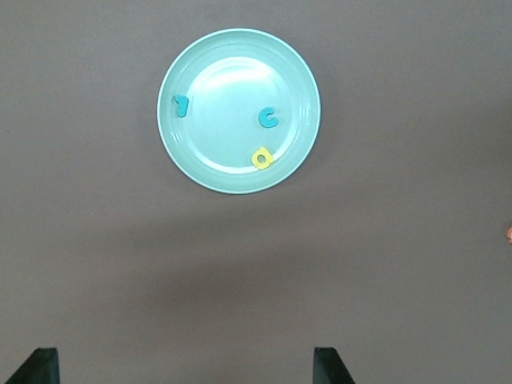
### Can you estimate how wide the green plate at (218, 150) actually is? Round it. Reply in plain English.
Somewhere near 20 centimetres.

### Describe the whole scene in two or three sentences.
A round, light turquoise plate sits on a plain grey-brown surface, holding two blue letter-like pieces and one yellow piece with a hole in it. Two dark gripper fingers show at the bottom edge, and a small orange-pink object is just barely visible at the right edge.

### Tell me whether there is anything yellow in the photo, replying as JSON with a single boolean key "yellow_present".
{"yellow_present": true}

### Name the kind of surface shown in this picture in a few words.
A plain, smooth grey-brown surface

